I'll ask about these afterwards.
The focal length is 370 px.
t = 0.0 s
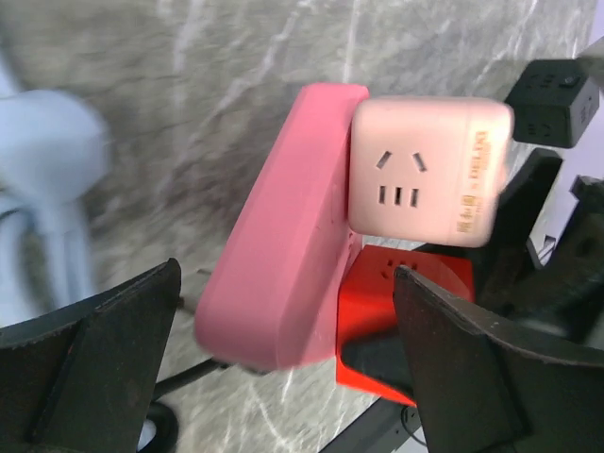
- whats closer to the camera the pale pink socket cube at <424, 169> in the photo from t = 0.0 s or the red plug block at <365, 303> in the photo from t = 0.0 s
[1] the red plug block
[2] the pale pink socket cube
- [2] the pale pink socket cube
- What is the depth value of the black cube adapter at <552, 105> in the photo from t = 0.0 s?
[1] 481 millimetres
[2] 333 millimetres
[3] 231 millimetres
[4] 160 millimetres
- [2] 333 millimetres
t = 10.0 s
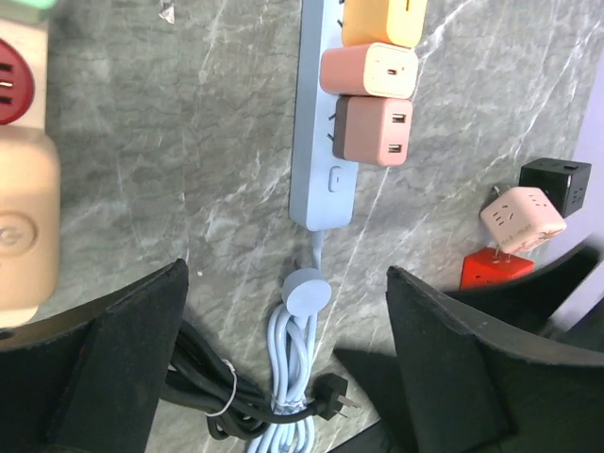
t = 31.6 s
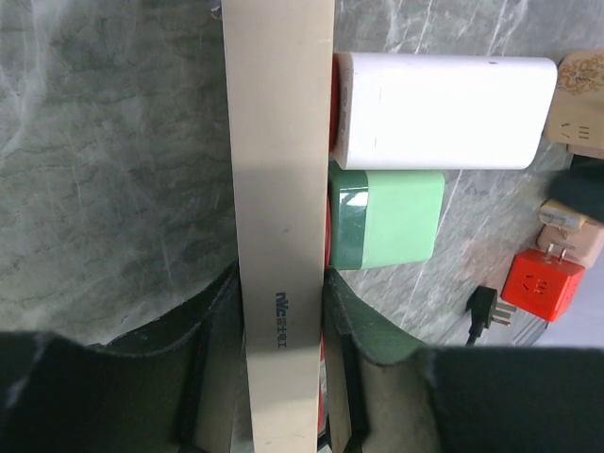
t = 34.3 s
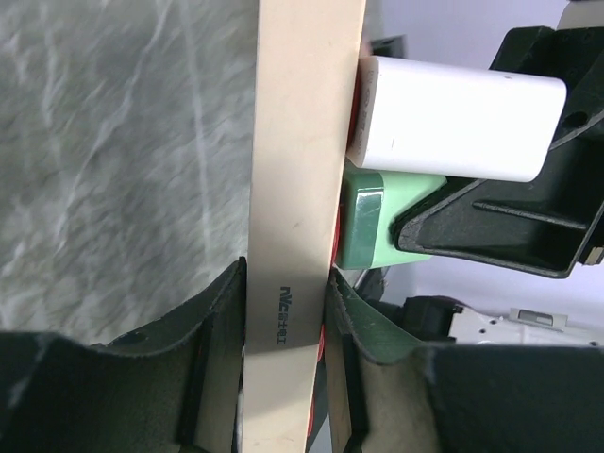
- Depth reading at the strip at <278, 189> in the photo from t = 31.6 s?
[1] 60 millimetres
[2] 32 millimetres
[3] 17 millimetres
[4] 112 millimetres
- [4] 112 millimetres
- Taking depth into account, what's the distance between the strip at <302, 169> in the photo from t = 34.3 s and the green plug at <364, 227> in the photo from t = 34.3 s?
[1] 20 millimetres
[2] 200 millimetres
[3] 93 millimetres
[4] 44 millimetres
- [4] 44 millimetres
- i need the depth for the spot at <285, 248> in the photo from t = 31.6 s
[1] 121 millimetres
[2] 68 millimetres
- [1] 121 millimetres
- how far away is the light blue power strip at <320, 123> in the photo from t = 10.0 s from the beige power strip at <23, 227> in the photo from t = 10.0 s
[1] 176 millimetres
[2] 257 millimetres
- [1] 176 millimetres
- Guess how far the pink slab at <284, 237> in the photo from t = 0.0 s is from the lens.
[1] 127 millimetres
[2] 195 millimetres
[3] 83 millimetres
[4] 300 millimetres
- [1] 127 millimetres
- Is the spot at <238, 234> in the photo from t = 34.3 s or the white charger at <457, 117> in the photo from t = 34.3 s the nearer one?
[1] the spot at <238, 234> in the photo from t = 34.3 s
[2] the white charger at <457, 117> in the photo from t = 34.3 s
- [2] the white charger at <457, 117> in the photo from t = 34.3 s
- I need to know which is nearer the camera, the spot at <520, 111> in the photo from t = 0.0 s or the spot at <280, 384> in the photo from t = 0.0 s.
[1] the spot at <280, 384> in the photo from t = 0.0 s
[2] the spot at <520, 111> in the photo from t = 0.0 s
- [1] the spot at <280, 384> in the photo from t = 0.0 s
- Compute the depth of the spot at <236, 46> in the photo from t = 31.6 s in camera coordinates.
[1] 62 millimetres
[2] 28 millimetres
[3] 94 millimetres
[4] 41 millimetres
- [3] 94 millimetres
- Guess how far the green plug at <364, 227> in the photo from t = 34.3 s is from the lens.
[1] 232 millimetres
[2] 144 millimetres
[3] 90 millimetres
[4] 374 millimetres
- [2] 144 millimetres
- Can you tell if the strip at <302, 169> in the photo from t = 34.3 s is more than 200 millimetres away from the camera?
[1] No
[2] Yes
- [1] No
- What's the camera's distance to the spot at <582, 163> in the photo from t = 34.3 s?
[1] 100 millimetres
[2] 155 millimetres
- [2] 155 millimetres
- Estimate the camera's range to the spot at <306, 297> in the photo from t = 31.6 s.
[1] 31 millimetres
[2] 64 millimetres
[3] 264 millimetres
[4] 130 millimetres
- [4] 130 millimetres
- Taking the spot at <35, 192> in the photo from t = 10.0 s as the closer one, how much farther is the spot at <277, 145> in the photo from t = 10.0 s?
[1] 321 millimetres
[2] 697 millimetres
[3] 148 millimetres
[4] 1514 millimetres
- [3] 148 millimetres
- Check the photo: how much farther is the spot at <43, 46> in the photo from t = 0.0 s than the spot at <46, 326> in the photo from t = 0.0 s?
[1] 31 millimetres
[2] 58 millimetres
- [2] 58 millimetres
